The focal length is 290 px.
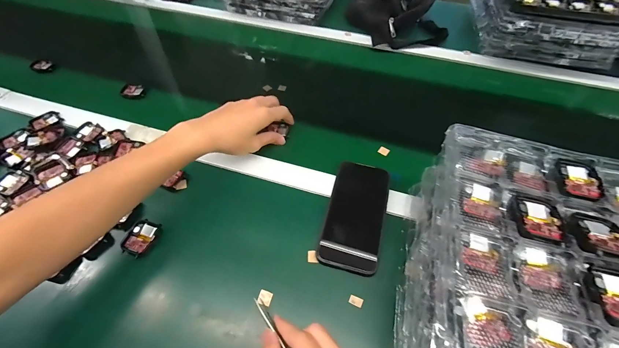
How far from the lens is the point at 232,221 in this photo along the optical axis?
1.506 feet

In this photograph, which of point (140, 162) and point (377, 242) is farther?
point (377, 242)

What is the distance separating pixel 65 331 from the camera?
0.331 metres

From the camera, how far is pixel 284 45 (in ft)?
2.642

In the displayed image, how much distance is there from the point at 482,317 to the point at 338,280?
26.1cm

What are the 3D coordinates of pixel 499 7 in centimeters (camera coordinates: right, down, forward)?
(41.1, -35.9, 62.4)

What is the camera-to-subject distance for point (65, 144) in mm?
462

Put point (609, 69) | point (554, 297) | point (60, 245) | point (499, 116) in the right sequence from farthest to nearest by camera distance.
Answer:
point (499, 116) → point (609, 69) → point (60, 245) → point (554, 297)

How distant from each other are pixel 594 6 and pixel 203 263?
2.848ft

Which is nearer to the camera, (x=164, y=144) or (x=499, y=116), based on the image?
(x=164, y=144)

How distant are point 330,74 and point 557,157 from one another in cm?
52.8

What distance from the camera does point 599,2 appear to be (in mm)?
571

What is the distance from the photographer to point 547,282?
0.782ft

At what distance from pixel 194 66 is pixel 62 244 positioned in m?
0.803

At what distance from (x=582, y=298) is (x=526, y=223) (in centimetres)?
6.5

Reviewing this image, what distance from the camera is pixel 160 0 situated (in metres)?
0.800

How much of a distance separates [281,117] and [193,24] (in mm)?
664

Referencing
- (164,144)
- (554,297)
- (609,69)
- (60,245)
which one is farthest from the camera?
(609,69)

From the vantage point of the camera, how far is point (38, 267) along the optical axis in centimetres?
27.7

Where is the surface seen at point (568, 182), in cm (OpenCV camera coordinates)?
(25.3, 0.8, 28.3)

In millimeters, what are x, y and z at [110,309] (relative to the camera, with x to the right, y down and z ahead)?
(-249, 169, 360)

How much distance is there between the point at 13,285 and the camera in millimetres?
264

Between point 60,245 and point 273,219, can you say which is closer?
point 60,245
